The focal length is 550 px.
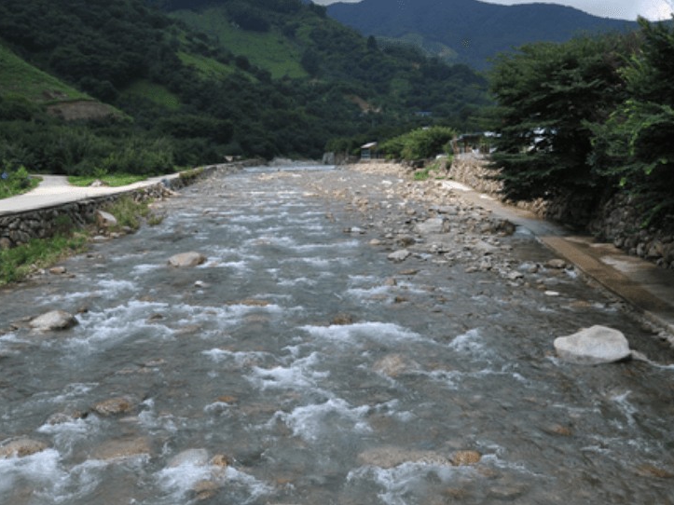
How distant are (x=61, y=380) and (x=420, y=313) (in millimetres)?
4662

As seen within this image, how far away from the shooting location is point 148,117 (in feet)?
248

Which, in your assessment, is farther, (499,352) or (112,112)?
(112,112)

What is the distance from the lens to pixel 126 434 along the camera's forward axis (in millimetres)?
4486

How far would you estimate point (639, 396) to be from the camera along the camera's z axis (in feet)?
17.4

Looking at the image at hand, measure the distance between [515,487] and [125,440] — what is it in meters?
3.00

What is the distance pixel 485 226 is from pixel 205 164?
39168 mm

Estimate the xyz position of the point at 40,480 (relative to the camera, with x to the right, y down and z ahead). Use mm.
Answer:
(-2152, 1654, 3864)

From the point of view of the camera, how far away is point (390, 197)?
2346 centimetres

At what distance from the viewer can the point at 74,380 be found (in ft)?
18.0

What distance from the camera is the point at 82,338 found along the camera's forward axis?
6.70 m

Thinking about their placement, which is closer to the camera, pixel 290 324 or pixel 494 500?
pixel 494 500

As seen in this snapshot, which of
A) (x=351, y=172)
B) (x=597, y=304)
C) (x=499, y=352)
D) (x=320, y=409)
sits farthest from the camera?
(x=351, y=172)

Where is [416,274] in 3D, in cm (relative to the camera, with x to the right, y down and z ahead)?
(142, 40, 1012)

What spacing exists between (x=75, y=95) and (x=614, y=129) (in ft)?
218

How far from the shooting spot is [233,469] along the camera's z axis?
4085mm

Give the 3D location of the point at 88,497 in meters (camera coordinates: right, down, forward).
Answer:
(-1.71, 1.68, 3.68)

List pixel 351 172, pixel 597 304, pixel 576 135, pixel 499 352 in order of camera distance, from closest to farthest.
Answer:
pixel 499 352
pixel 597 304
pixel 576 135
pixel 351 172

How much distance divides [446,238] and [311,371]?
27.4 ft

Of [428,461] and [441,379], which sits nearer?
[428,461]

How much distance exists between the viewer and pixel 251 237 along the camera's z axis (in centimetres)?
1425

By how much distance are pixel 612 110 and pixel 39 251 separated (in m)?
12.1

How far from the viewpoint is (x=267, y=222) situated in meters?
17.0
